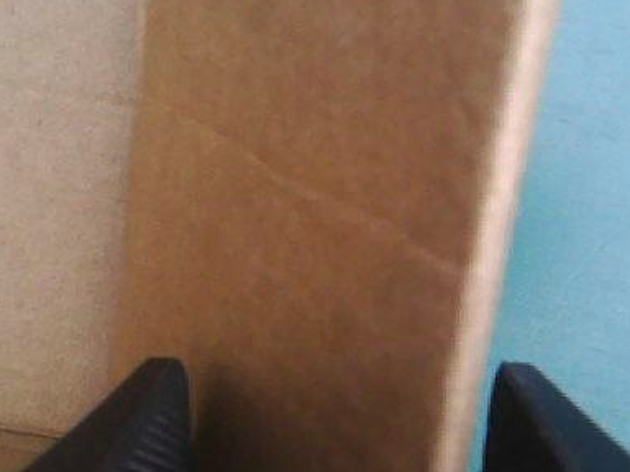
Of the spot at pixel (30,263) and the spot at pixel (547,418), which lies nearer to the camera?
Closer: the spot at pixel (547,418)
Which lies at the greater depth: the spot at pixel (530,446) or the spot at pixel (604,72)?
The spot at pixel (604,72) is further away.
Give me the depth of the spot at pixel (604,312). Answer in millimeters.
About 180 mm.
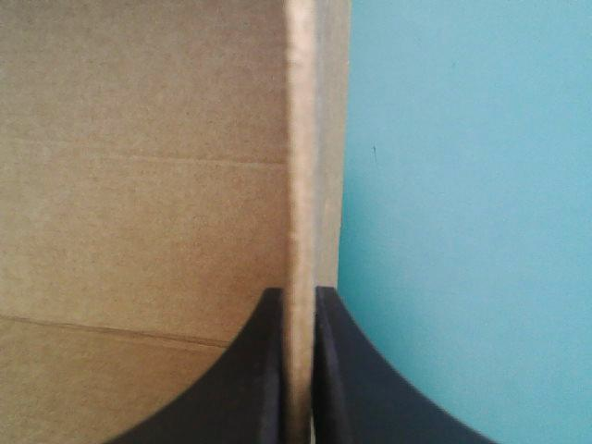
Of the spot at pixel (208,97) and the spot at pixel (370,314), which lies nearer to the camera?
Closer: the spot at pixel (208,97)
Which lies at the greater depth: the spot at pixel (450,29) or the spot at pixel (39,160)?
The spot at pixel (450,29) is further away.
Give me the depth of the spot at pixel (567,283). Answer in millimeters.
About 320 mm.
